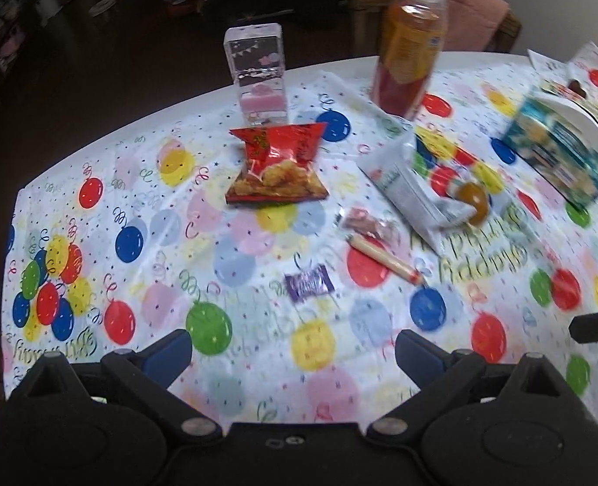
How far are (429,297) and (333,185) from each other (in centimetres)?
15.3

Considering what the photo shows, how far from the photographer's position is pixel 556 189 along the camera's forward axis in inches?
13.20

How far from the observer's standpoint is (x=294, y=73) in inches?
16.35

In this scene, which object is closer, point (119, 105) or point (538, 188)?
point (538, 188)

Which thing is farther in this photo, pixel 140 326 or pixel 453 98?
pixel 453 98

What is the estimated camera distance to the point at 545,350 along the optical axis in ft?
0.857

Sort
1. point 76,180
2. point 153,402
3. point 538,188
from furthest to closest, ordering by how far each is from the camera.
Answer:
1. point 76,180
2. point 538,188
3. point 153,402

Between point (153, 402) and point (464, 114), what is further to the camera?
point (464, 114)

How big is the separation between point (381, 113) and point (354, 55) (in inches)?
17.88

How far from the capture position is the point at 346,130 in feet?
1.220

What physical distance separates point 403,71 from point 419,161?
0.106 metres

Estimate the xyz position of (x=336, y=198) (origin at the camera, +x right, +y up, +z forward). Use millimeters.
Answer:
(40, 47, 337)

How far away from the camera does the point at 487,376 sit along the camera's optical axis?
77 millimetres

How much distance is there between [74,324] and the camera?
294 mm

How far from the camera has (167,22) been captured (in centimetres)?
173.6

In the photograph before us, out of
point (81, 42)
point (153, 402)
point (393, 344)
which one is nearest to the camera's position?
point (153, 402)

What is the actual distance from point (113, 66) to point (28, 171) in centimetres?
83.7

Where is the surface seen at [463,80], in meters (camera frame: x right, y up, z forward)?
(0.253, 0.253, 0.410)

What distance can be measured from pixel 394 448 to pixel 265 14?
6.387ft

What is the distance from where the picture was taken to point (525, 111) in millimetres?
302

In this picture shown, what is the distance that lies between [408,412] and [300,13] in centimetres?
192.1

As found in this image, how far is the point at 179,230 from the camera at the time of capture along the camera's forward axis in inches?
13.06

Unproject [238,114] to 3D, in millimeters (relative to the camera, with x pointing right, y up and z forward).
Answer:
(-77, 165, 390)
